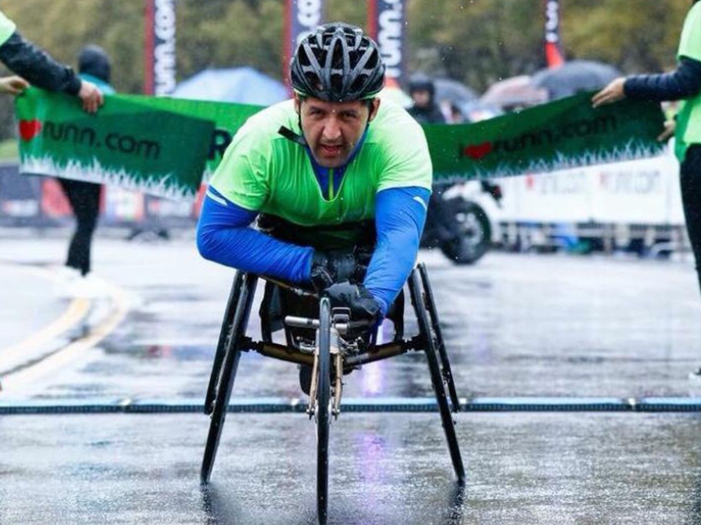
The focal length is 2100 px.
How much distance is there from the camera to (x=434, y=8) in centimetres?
5640

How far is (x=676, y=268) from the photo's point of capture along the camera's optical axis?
79.2 feet

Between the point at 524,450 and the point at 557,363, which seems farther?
the point at 557,363

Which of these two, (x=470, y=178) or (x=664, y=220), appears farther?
(x=664, y=220)

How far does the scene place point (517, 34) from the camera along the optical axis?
5335 centimetres

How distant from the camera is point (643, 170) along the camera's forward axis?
27363 millimetres

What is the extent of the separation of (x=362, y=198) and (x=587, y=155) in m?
4.74

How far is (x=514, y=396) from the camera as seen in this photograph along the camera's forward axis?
31.2 ft

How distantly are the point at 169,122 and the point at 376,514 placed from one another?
16.1 feet

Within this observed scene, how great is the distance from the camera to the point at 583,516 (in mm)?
6151

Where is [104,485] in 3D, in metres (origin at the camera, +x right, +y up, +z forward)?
(-0.80, -0.72, 6.76)

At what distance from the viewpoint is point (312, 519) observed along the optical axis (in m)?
6.12

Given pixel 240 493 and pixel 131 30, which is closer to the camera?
pixel 240 493

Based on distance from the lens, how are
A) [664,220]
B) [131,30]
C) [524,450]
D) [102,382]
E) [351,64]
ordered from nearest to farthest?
[351,64] < [524,450] < [102,382] < [664,220] < [131,30]

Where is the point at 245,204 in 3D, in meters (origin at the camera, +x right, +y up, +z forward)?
(-0.32, 0.18, 6.46)

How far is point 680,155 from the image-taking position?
1016 cm

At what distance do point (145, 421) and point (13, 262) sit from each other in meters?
16.9

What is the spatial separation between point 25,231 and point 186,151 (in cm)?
3439

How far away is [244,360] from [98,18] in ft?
177

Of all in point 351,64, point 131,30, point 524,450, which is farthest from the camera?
point 131,30

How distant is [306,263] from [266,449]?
1.43m

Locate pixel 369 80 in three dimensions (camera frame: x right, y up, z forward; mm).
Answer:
(56, 544, 6251)

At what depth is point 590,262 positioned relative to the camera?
2615 centimetres
